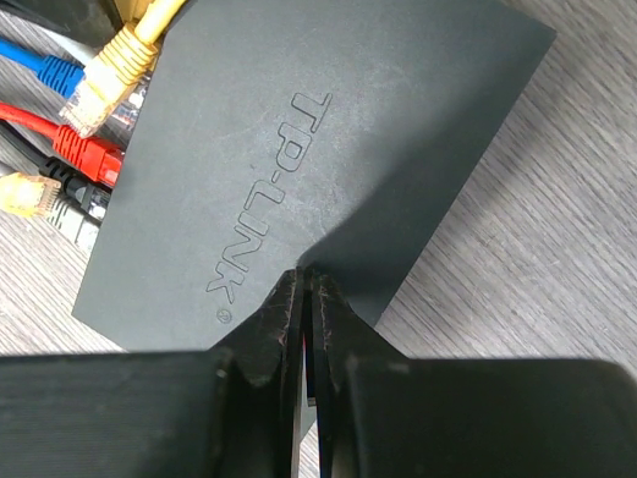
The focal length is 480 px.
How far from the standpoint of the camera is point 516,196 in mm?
154

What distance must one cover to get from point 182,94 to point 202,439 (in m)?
0.128

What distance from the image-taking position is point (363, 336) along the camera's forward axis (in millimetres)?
92

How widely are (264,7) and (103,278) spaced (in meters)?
0.107

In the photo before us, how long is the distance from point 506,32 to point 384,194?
0.052m

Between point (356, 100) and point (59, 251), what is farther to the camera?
point (59, 251)

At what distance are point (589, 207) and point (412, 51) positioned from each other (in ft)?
0.250

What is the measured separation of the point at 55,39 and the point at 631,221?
0.199 m

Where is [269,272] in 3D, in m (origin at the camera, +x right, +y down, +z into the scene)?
(-0.016, 0.011, 0.155)

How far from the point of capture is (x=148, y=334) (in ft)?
0.566

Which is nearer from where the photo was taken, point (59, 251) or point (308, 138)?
point (308, 138)

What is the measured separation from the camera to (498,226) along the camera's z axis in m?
0.158

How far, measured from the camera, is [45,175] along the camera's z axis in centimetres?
18.2

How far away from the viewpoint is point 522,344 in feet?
0.550

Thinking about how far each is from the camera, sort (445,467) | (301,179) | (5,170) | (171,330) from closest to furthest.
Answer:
(445,467) < (301,179) < (171,330) < (5,170)

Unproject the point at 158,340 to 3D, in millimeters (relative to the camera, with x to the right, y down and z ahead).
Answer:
(-58, 36, 172)

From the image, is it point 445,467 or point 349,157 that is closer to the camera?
point 445,467

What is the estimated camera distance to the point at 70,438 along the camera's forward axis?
31 millimetres

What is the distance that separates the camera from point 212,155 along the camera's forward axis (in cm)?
14.9

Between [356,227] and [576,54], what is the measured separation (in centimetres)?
8.3

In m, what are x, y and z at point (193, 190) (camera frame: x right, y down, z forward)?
(-0.040, -0.016, 0.153)

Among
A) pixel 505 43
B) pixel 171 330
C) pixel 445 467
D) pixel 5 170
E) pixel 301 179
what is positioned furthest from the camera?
pixel 5 170

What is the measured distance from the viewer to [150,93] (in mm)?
148
